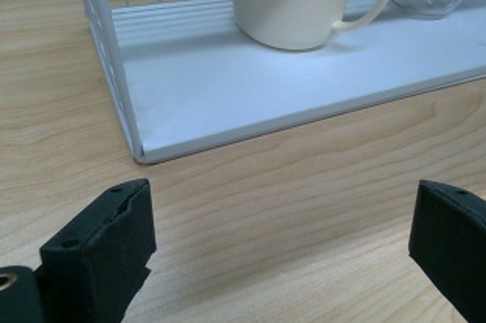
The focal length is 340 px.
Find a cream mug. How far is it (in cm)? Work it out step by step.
Pixel: (292, 19)
Edges: (235, 21), (371, 21)
Apparent size = 371 - 235 = 136 px
True size ≈ 9.7 cm
Depth = focal length * true size / apparent size = 340 * 9.7 / 136 = 24.2 cm
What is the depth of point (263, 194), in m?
0.192
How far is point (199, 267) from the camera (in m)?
0.163
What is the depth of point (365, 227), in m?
0.186
